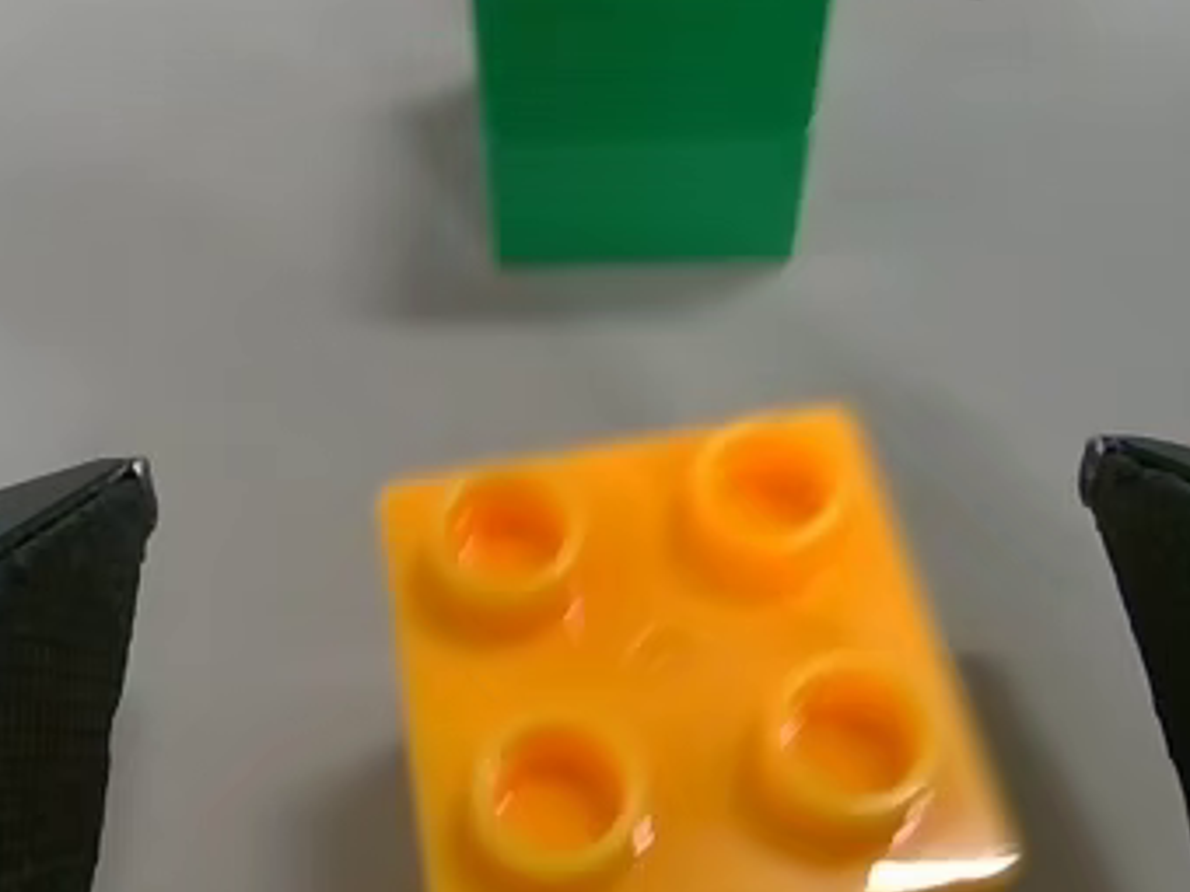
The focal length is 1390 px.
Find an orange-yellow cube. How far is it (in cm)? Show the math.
Position in the image: (715, 827)
Edges: (413, 796), (960, 694)
Apparent size = sqrt((960 - 413)**2 + (796 - 694)**2) = 556 px
Physical size ~ 3.3 cm
Depth = focal length * physical size / apparent size = 1390 * 3.3 / 556 = 8.2 cm
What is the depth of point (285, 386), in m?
0.130
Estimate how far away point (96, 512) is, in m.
0.092
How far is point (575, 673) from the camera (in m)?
0.086
